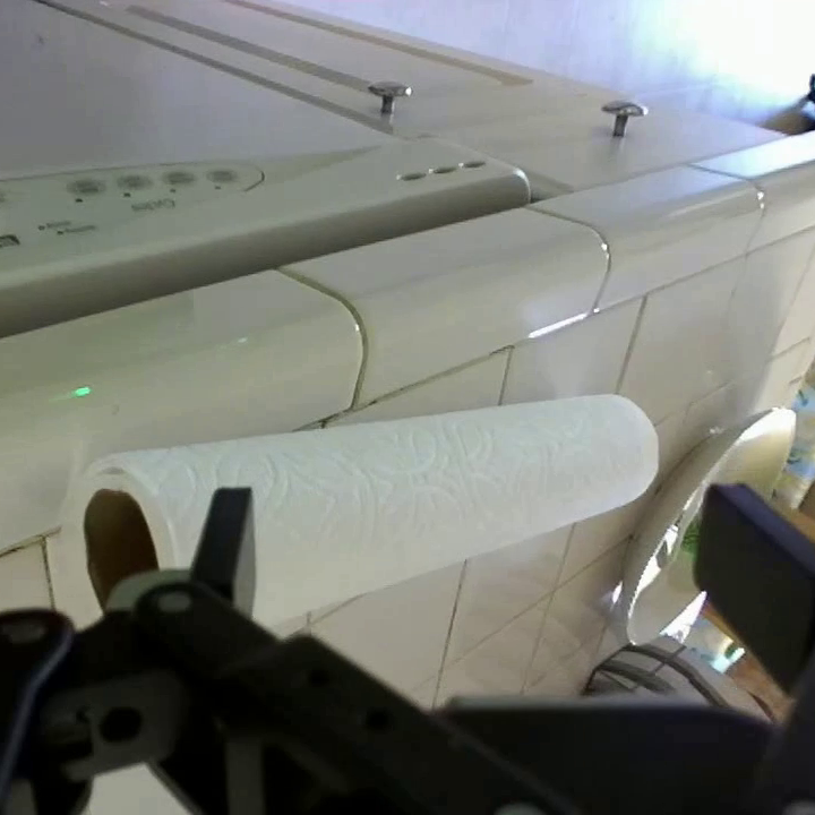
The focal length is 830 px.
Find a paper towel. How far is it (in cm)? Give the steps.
Pixel: (388, 492)
Edges: (363, 424), (384, 588)
Apparent size = √((384 − 363)² + (588 − 424)²) = 165 px
Actual size ≈ 5.6 cm
Depth = focal length × actual size / apparent size = 830 × 5.6 / 165 = 28.2 cm
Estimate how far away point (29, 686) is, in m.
0.10
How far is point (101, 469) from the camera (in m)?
0.24
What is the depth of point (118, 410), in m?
0.24
